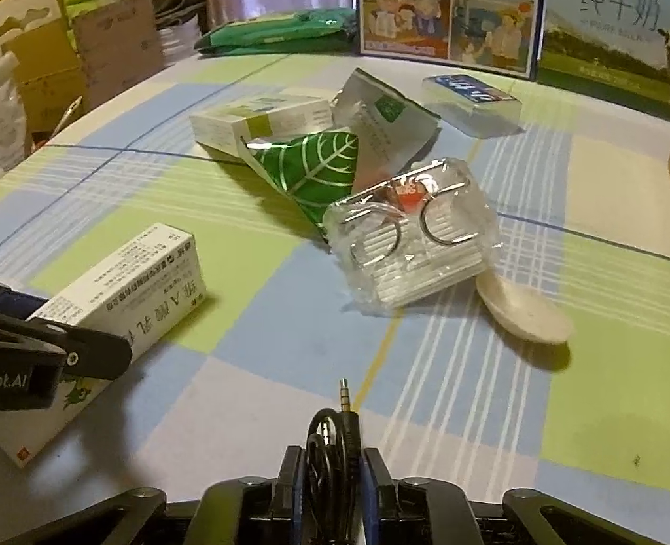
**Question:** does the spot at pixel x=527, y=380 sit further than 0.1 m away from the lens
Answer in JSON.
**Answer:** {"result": true}

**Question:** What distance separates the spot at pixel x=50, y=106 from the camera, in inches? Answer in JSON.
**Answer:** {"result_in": 41.4}

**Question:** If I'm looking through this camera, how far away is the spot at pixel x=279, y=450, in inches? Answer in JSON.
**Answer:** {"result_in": 6.8}

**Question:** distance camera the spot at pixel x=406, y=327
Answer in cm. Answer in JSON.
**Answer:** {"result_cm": 22.5}

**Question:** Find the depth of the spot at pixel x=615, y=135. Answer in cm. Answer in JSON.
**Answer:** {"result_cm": 41.6}

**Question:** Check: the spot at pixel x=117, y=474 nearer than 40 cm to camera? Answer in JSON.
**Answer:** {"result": true}

